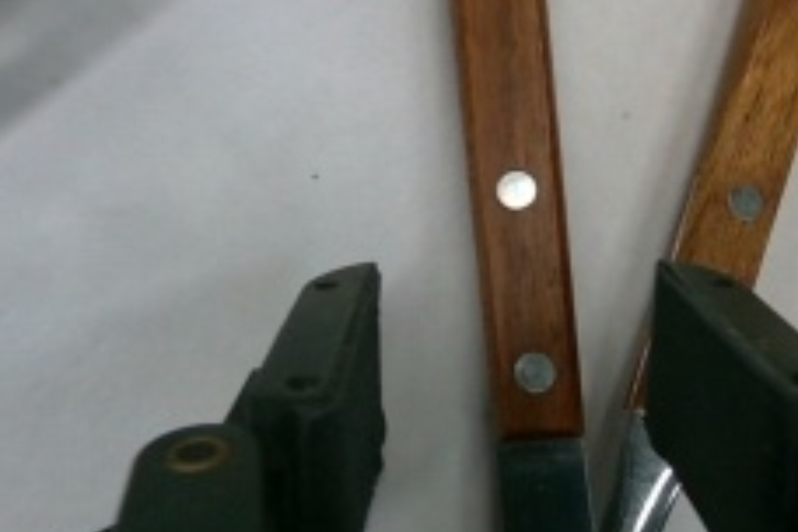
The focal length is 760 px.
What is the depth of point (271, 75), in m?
0.121
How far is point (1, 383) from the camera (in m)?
0.107
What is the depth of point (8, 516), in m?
0.105
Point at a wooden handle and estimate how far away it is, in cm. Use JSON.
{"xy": [519, 295], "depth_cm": 11.3}
